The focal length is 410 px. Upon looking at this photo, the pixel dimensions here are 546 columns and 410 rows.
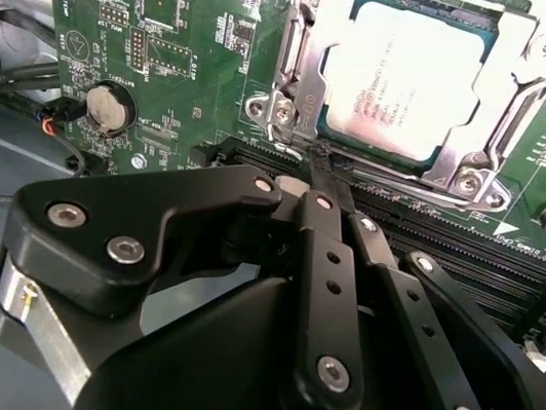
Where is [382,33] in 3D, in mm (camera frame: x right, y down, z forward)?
(33, -52, 121)

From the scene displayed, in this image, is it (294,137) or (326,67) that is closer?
(326,67)

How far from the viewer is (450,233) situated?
0.500 feet

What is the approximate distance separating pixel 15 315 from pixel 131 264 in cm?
2.6

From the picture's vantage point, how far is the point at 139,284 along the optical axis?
0.225ft

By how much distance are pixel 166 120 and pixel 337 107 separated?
0.079 metres

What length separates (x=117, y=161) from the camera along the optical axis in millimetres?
201

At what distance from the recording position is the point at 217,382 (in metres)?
0.062

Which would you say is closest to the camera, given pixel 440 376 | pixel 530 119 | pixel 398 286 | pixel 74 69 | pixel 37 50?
pixel 440 376

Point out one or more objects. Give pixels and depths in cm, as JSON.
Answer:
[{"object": "cpu cover", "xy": [307, 65], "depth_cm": 13.6}]

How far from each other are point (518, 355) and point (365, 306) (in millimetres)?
35

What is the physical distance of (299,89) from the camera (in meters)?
0.141

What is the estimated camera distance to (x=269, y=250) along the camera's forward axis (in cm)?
11.1

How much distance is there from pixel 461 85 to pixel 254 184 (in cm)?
7.0

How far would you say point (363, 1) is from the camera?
0.393ft

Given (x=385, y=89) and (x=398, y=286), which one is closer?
(x=398, y=286)

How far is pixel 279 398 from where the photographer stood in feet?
0.207

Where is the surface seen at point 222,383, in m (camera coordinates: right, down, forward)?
(-0.008, 0.027, 0.062)
